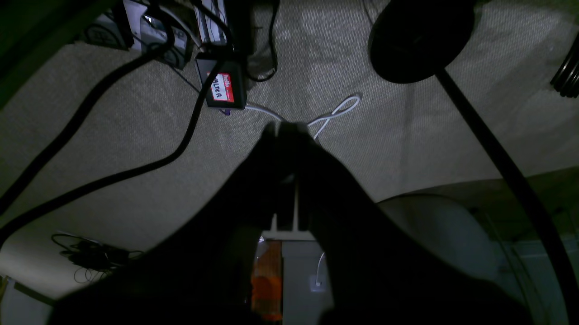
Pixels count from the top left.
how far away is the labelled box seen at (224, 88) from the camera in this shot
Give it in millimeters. about 562 millimetres
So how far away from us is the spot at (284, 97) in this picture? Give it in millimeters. about 687 millimetres
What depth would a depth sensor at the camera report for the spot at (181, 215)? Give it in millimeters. about 1243 millimetres
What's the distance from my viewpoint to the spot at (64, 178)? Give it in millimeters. about 1000 millimetres
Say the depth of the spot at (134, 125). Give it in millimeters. about 775 millimetres
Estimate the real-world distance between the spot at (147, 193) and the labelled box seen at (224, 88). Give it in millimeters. about 768 millimetres
